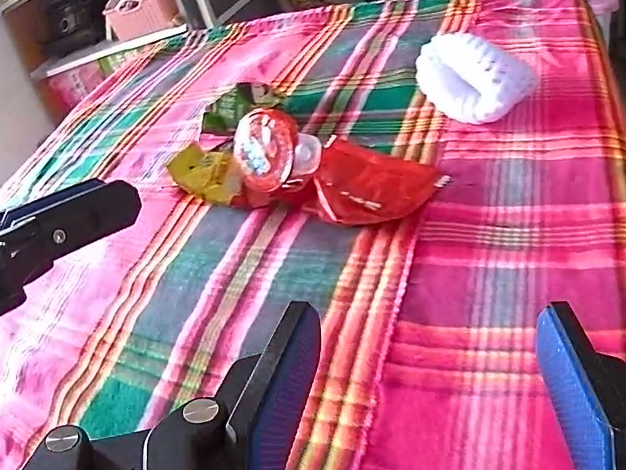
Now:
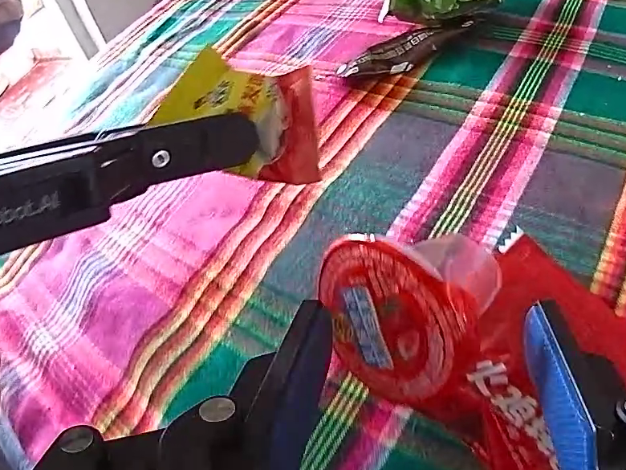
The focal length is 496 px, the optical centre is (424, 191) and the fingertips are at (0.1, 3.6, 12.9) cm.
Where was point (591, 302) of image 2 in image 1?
[334, 302]
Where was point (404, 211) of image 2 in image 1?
[216, 269]
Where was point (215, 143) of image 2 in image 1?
[102, 216]
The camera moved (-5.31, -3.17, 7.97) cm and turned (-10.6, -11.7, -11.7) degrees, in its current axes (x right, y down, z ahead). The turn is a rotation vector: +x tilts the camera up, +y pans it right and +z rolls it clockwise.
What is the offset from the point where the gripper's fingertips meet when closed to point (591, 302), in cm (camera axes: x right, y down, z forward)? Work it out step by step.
In image 1: (334, 302)
Lens distortion: too large to triangulate
Depth by eye: about 14.0 cm
Right of the camera: about 5.0 cm
Down from the camera: about 3.3 cm
From the fingertips = (right, down, depth) - fingertips = (5.0, 3.3, 14.0) - (0.1, 3.6, 12.9) = (4.9, -0.3, 1.1) cm
Is that point where the fingertips would close? maybe
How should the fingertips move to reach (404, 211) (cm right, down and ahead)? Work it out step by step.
In image 1: (216, 269)
Lens distortion: too large to triangulate
Depth by eye: about 18.8 cm
Right of the camera = (x - centre x) * depth / focal length = (404 - 424) * 18.8 / 496 = -0.8 cm
Down from the camera = (y - centre y) * depth / focal length = (211 - 191) * 18.8 / 496 = 0.8 cm
From the fingertips = (right, down, depth) - fingertips = (-0.8, 0.8, 18.8) - (0.1, 3.6, 12.9) = (-0.9, -2.8, 5.9) cm
Is that point where the fingertips would close? no
